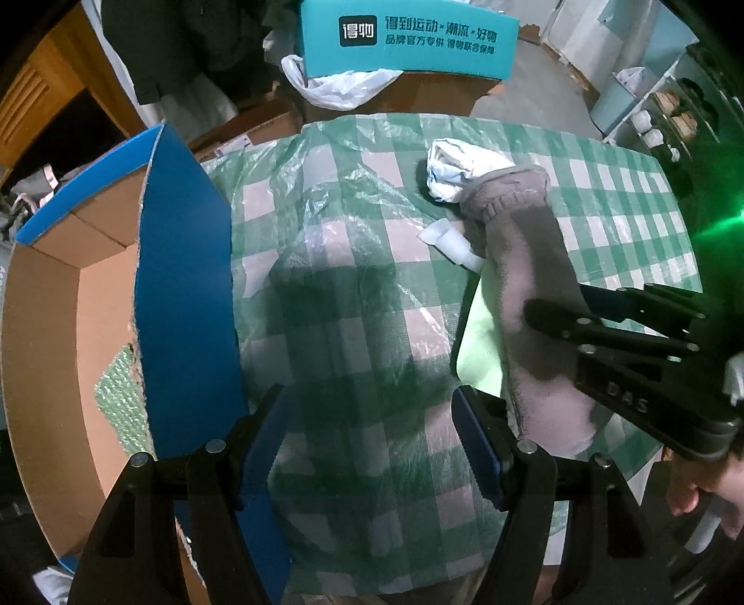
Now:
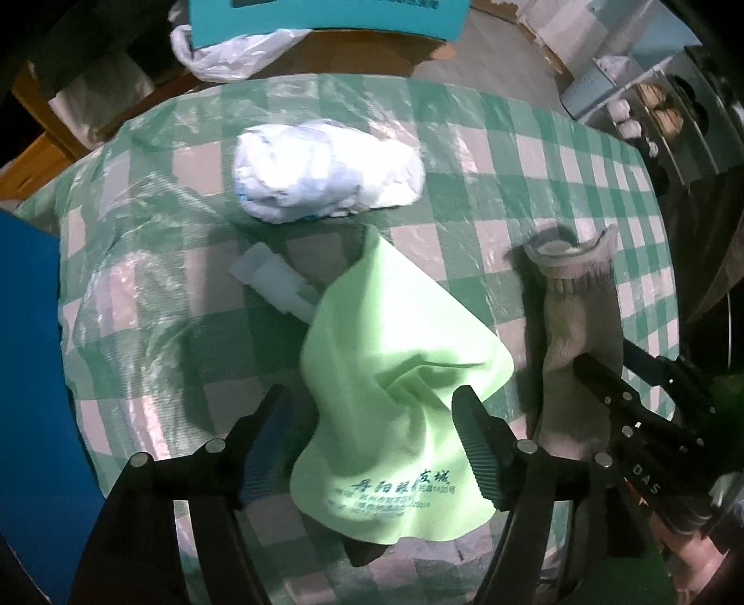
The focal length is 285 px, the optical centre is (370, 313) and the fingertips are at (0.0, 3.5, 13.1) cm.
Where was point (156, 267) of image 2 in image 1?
[364, 228]
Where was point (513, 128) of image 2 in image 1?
[566, 154]
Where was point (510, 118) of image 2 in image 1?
[564, 147]
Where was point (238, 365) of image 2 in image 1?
[427, 298]
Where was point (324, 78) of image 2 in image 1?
[453, 118]
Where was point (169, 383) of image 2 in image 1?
[378, 308]
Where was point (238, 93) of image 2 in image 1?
[399, 121]
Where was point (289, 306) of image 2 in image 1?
[463, 261]
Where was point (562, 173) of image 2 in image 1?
[601, 183]
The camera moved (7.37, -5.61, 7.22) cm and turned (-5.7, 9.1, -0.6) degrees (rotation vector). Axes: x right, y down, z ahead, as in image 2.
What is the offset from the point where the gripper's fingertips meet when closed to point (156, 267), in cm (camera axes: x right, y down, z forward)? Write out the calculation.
Same point in image 1: (364, 228)
Lens distortion: too large to triangulate
Depth by eye ≈ 11.2 cm
Right of the camera ≈ -10.7 cm
Down from the camera ≈ -2.3 cm
From the fingertips = (right, down, depth) - fingertips = (-10.7, -2.3, 11.2) - (0.0, 3.5, 13.1) = (-10.7, -5.8, -1.9) cm
Is that point where the fingertips would close? no
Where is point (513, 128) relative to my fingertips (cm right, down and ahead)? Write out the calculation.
Same point in image 1: (566, 154)
Lens distortion: too large to triangulate
Depth by eye ≈ 16.6 cm
Right of the camera ≈ 11.1 cm
Down from the camera ≈ -14.3 cm
From the fingertips = (right, down, depth) - fingertips = (11.1, -14.3, 16.6) - (0.0, 3.5, 13.1) = (11.1, -17.8, 3.5) cm
Is that point where the fingertips would close? no
